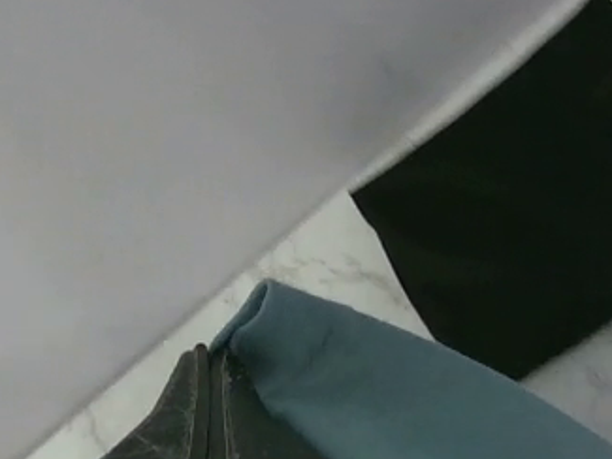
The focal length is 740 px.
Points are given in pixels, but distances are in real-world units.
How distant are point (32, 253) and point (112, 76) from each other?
0.561ft

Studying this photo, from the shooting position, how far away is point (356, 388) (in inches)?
7.16

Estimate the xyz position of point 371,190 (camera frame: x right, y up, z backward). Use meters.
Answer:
(0.051, 0.030, -0.600)

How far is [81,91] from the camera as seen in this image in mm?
449

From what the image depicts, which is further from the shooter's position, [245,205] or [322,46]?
[245,205]

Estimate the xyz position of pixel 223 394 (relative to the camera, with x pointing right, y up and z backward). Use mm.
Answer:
(-13, -26, -115)

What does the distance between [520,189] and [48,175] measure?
0.326m

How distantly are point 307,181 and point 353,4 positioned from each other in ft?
0.545

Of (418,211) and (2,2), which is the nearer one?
(2,2)

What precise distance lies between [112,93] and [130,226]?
136 mm

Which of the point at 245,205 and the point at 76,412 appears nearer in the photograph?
the point at 245,205

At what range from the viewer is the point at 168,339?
0.712 m

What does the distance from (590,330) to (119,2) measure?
35.1cm

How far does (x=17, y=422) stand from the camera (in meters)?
0.732

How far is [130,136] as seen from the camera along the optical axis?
49.6 centimetres

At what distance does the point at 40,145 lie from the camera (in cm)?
46.8

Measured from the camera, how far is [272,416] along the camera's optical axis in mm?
107

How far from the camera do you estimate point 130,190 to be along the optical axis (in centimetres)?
53.7

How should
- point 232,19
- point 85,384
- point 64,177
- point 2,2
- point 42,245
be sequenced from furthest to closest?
point 85,384 → point 42,245 → point 64,177 → point 232,19 → point 2,2

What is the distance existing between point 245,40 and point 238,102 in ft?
0.167

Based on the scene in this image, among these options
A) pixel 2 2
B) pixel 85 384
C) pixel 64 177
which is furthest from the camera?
pixel 85 384

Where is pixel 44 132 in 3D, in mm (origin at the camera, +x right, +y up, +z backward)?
(-169, 63, -461)

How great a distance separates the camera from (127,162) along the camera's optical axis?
0.513 m
